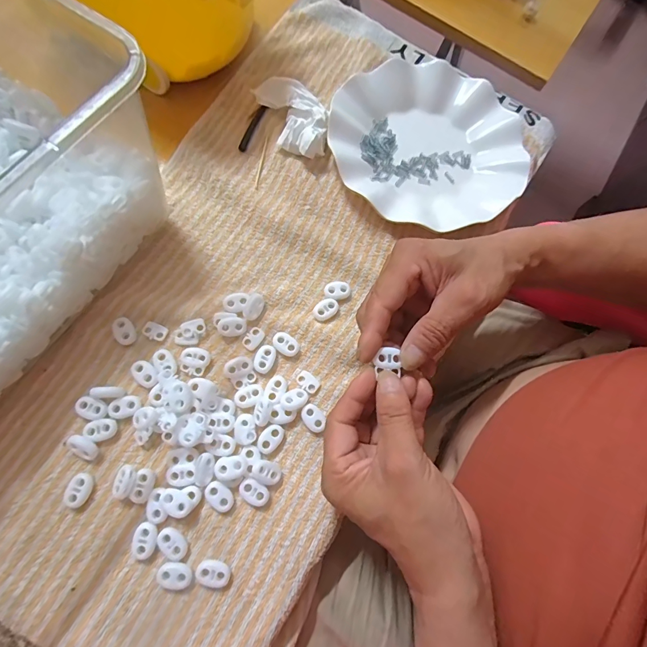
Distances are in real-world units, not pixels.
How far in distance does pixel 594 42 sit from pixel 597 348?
1482 millimetres

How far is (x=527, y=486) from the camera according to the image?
0.824ft

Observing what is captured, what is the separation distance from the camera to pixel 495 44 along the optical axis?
46.1 centimetres

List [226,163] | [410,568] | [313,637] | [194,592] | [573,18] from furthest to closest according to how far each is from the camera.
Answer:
[573,18] > [226,163] > [313,637] > [194,592] > [410,568]

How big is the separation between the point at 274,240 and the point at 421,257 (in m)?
0.137

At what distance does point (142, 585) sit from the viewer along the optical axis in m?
0.252

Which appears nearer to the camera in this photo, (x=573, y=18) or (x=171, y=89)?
(x=171, y=89)

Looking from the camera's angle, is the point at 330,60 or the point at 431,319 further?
the point at 330,60

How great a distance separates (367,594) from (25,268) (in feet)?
1.138

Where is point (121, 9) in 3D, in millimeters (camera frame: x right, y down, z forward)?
(-152, -236, 285)

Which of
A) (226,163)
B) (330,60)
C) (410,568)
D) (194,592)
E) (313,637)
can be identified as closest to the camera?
(410,568)

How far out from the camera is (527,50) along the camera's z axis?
46.1 centimetres

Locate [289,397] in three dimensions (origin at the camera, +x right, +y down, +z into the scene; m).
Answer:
(-0.026, 0.056, 0.286)

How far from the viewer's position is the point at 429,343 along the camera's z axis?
254mm

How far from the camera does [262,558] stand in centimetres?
26.3

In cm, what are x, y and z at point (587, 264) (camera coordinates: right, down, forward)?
(20.3, -4.5, 29.1)

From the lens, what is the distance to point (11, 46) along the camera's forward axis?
0.292 metres

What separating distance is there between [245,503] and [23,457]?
0.160 meters

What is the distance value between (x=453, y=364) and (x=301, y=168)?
233 mm

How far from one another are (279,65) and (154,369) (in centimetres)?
32.2

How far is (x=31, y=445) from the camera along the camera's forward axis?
0.888 ft

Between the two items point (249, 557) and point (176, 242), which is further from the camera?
point (176, 242)

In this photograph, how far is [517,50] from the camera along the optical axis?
0.460 m
